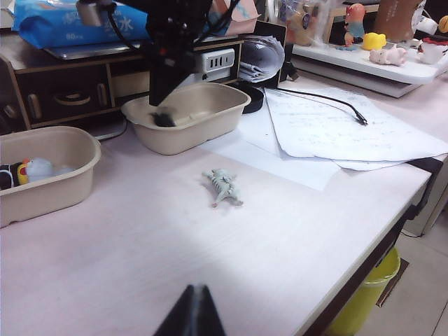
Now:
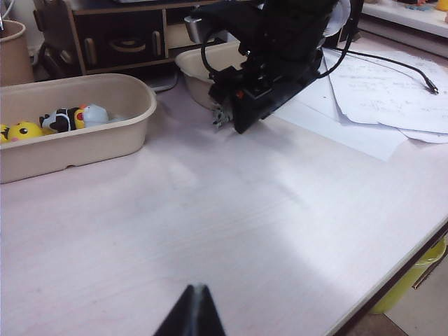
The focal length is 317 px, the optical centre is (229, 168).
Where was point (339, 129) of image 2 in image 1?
[280, 164]
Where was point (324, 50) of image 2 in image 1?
[266, 90]
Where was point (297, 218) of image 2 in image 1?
[241, 252]
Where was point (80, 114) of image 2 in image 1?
[23, 169]
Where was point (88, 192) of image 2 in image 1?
[32, 247]
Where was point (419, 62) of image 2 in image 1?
[351, 97]
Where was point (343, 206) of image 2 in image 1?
[283, 237]
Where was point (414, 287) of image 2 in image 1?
[378, 305]
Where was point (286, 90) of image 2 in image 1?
moved
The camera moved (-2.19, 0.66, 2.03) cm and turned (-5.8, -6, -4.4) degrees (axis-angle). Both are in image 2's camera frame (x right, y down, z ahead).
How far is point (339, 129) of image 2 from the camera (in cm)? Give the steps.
Match in image 1: (280, 164)
Lens distortion: small
Without the rotation = (280, 164) rotated by (5.8, 6, 4.4) degrees = (317, 137)
Shift in x = 317 - 339 = -22 px
Pixels from centre = 317 - 229 = 88 px
Depth = (focal length × move right - pixels from centre × move ahead) / shift = (317 × (-2.19) - 88 × 2.03) / (-22) = (-694.23 - 178.64) / (-22) = -872.87 / (-22) = 39.7 cm
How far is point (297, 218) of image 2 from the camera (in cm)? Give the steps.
Match in image 1: (241, 252)
Lens distortion: small
Without the rotation = (241, 252) rotated by (5.8, 6, 4.4) degrees = (269, 221)
Shift in x = 269 - 297 = -28 px
Pixels from centre = 269 - 229 = 40 px
Depth = (focal length × move right - pixels from centre × move ahead) / shift = (317 × (-2.19) - 40 × 2.03) / (-28) = (-694.23 - 81.2) / (-28) = -775.43 / (-28) = 27.7 cm
